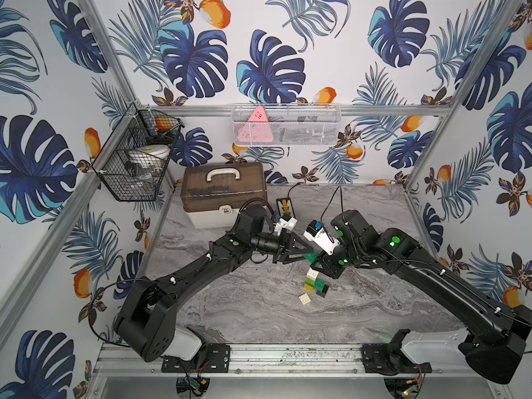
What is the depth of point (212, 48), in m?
0.80
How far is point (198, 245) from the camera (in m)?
1.02
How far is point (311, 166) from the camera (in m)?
1.19
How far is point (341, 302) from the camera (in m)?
0.87
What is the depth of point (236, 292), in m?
0.90
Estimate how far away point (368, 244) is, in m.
0.53
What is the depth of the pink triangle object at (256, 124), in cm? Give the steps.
Edge pixels: (256, 108), (256, 141)
Actual size ≈ 11.8 cm
Size in the image = 141 - 108 = 33 px
Focal length ≈ 250 px
Depth = focal length · actual size / size in the image = 250 · 11.8 / 33 = 89.4 cm
